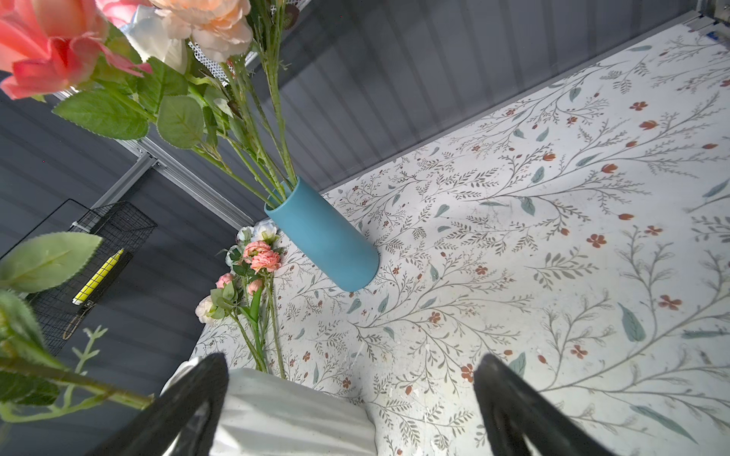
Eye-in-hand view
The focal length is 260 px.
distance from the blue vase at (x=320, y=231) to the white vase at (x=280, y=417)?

0.219 m

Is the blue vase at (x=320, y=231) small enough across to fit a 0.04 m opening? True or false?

false

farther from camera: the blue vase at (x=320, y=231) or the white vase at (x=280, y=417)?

the blue vase

